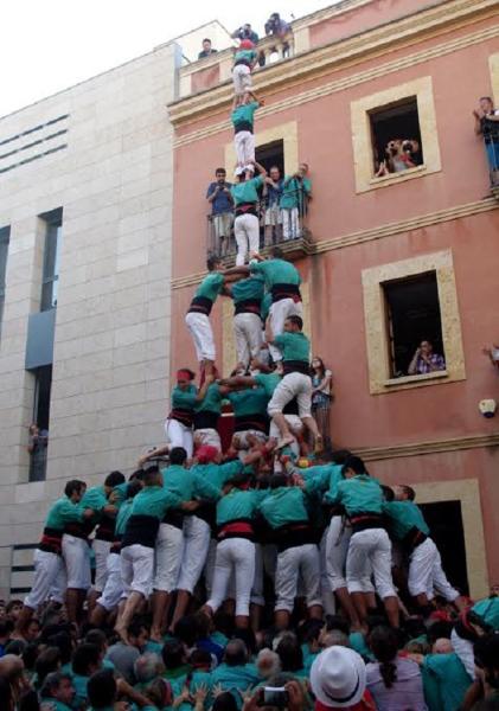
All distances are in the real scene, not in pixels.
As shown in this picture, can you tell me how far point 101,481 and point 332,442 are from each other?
554 cm

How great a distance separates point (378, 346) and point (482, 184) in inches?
142

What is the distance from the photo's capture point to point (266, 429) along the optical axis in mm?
11180

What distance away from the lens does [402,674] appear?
17.2ft

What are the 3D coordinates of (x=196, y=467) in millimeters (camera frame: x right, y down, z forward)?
(-662, 1390, 10180)

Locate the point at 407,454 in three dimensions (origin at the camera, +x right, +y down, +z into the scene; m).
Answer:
(2.80, 1.76, 14.57)

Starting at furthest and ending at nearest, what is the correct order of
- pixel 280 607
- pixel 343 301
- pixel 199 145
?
pixel 199 145
pixel 343 301
pixel 280 607

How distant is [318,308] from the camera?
16344 mm

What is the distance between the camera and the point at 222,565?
8875 millimetres

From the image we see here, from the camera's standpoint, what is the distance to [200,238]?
18.5 meters

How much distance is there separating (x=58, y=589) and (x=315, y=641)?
4.94m

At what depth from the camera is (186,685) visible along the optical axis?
5.86m

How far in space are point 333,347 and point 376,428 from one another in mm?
1875

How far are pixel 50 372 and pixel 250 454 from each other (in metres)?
11.2

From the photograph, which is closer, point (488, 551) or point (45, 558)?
point (45, 558)

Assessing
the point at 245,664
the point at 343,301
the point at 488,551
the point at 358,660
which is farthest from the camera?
the point at 343,301

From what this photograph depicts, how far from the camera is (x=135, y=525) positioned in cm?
883

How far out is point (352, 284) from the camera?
16219 millimetres

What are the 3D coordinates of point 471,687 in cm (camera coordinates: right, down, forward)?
(133, 200, 492)

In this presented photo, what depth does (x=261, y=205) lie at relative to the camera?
56.8ft

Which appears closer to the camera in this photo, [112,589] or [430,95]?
[112,589]

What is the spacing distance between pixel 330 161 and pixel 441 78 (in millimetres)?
2736

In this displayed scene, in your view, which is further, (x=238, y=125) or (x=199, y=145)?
(x=199, y=145)
